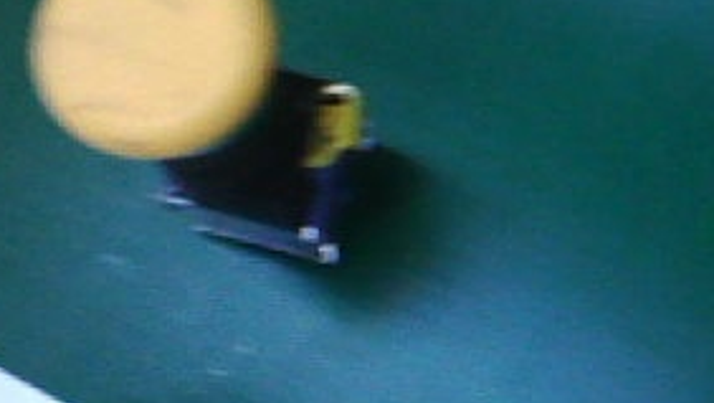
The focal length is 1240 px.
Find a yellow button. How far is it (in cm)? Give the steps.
Position in the image: (155, 26)
Opposite edges: (31, 45), (277, 45)
Size in the image = 277 − 31 = 246 px
Real size ≈ 3.7 cm
Distance from the camera = focal length × real size / size in the image = 1240 × 3.7 / 246 = 18.7 cm
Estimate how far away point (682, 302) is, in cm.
24.9
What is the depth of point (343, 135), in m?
0.223
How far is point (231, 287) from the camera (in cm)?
25.9
